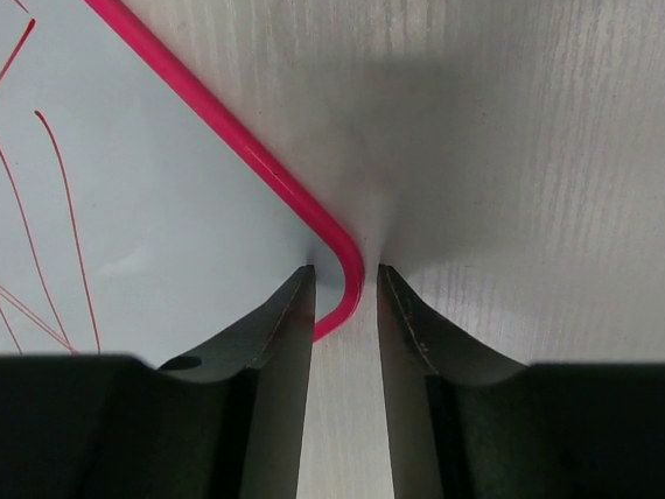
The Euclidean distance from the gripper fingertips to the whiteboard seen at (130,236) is 3.3 inches.
